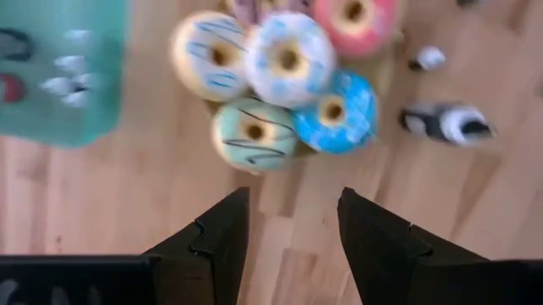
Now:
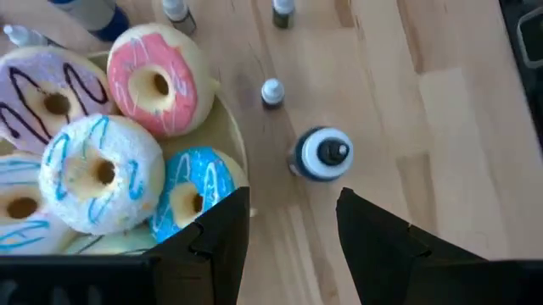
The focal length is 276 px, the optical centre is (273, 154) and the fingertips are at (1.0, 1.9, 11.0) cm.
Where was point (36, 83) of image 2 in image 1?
out of view
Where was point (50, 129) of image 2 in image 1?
[259, 8]
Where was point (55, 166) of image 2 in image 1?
[265, 41]
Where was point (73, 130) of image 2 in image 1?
[288, 21]
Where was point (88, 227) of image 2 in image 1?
[268, 95]
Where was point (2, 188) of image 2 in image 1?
[214, 37]
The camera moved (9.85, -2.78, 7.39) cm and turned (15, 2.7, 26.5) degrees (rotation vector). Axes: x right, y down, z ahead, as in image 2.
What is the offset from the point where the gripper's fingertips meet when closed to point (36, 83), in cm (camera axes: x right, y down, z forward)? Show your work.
Match in image 1: out of view, so can't triangulate
Depth ~ 19.1 cm
Right of the camera ~ -16.7 cm
Down from the camera ~ -5.0 cm
From the fingertips = (right, down, depth) - fingertips = (-16.7, -5.0, 19.1) - (1.0, 1.9, 11.0) = (-17.7, -6.9, 8.1) cm
Between the fingers? no
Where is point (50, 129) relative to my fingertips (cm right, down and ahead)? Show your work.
Match in image 1: (259, 8)
Lens distortion: small
Without the rotation = (259, 8) rotated by (-15, -2.7, -26.5) degrees = (205, 110)
Shift in x = 205 - 50 = 155 px
Pixels from centre = 205 - 273 = -68 px
Depth = (focal length * move right - pixels from centre * move ahead) / shift = (276 * 9.85 - (-68) * 7.39) / 155 = (2718.6 - (-502.52)) / 155 = 3221.12 / 155 = 20.8 cm
Right of the camera ~ -17.1 cm
Down from the camera ~ -2.0 cm
From the fingertips = (right, down, depth) - fingertips = (-17.1, -2.0, 20.8) - (1.0, 1.9, 11.0) = (-18.1, -3.9, 9.8) cm
Between the fingers? no
